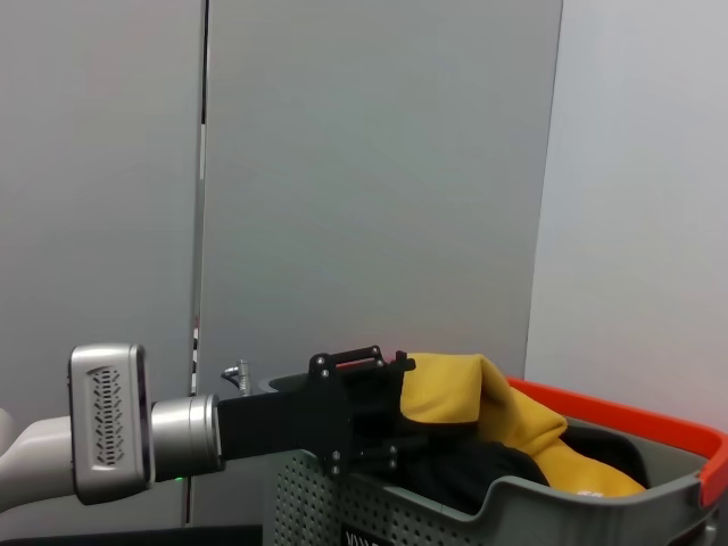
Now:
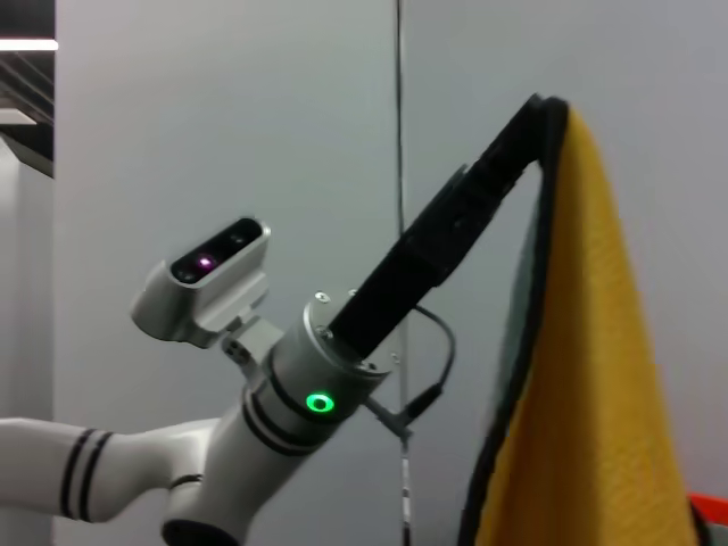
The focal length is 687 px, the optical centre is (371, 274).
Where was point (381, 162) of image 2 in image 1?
[187, 19]
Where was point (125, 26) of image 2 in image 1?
out of view
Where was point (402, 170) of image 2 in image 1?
[210, 31]
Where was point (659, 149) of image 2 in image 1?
[467, 45]
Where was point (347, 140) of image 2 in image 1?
out of view
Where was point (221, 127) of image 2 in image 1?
out of view
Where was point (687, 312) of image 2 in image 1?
[476, 204]
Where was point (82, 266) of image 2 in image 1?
out of view
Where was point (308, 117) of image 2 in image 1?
out of view
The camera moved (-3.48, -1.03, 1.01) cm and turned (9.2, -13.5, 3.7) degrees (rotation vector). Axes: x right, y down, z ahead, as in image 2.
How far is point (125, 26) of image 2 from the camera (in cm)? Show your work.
Same point in image 1: out of view, so can't triangulate
Depth by eye ≈ 71.5 cm
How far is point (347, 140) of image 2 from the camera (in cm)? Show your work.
Same point in image 1: out of view, so can't triangulate
Depth by eye ≈ 72.5 cm
